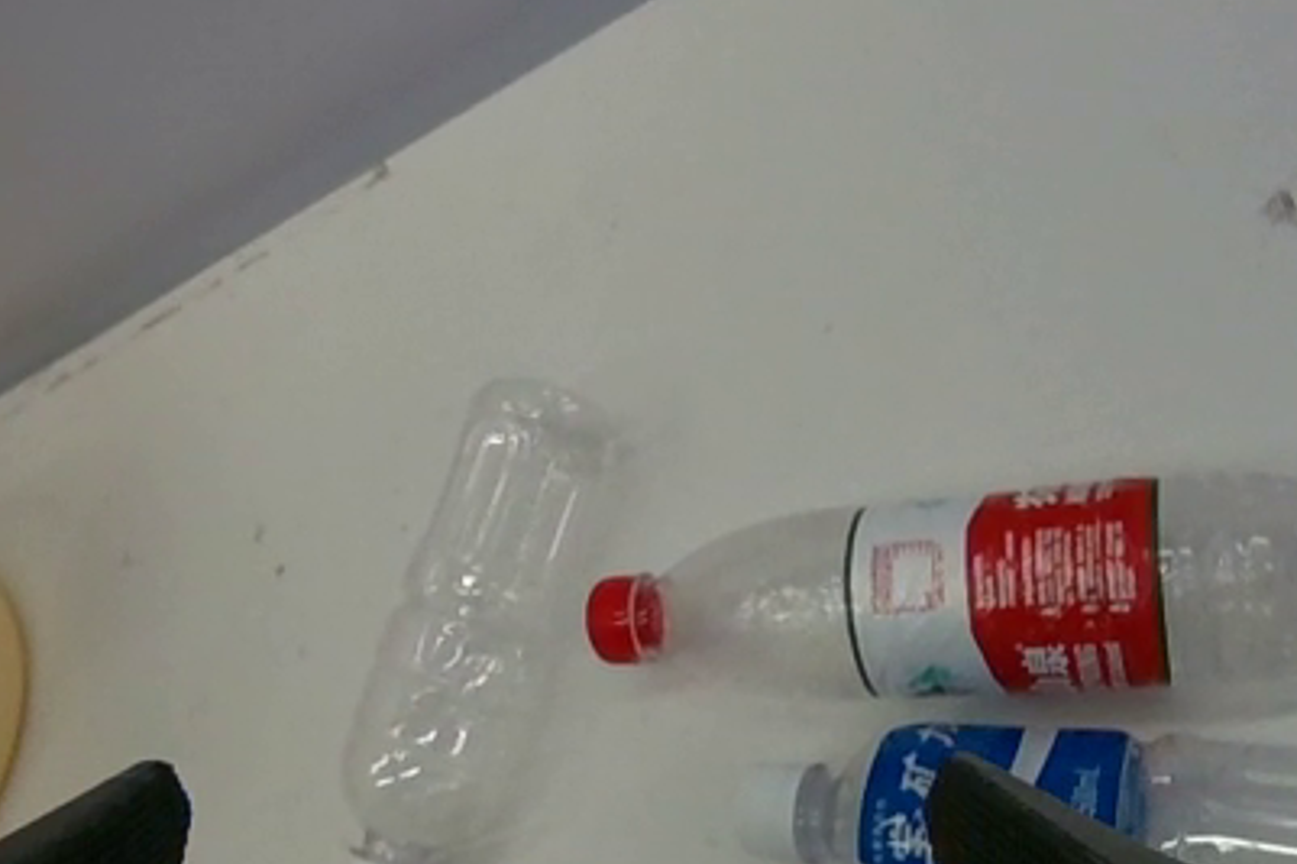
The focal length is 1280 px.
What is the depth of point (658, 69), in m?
0.583
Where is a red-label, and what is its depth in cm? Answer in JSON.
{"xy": [1065, 567], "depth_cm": 35.7}
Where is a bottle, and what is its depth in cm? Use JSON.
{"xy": [1185, 580], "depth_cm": 34.4}
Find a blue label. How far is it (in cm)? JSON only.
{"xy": [1085, 768], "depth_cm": 34.2}
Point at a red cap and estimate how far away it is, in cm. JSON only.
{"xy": [625, 613], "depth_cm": 44.5}
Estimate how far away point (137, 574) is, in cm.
64.7
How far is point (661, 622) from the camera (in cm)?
45.1
